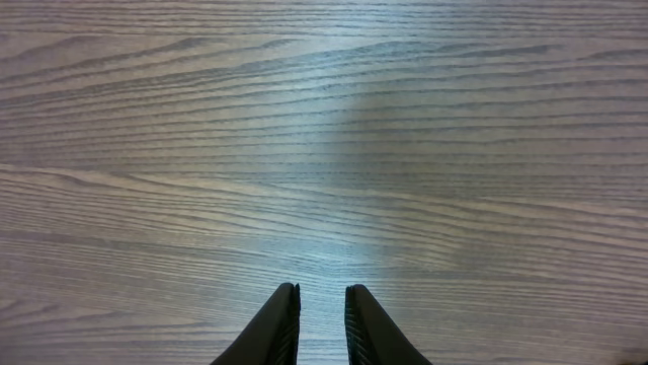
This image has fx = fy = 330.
Along the camera's depth axis, how much farther is the spot at pixel (523, 299) than the spot at pixel (646, 115) in cm?

5.9cm, approximately.

Check which of the spot at pixel (615, 55) and the spot at pixel (499, 309) is farther from the camera.

The farther one is the spot at pixel (499, 309).

How far from the camera would you say the spot at pixel (518, 67) is in cm?

24.0cm, roughly.

Say the depth of the spot at pixel (93, 40). Answer in cm.

It's 27.2cm away.

The spot at pixel (197, 242) is how far from the camera in cm?

It's about 32.2cm away.

Measure the spot at pixel (197, 242) to the spot at pixel (523, 299), straight line. Answer in cm.

I'd say 31.1cm.

Give the 3D distance separating the spot at pixel (518, 67) and the spot at pixel (615, 55). Answer in cm.

6.3cm or so.

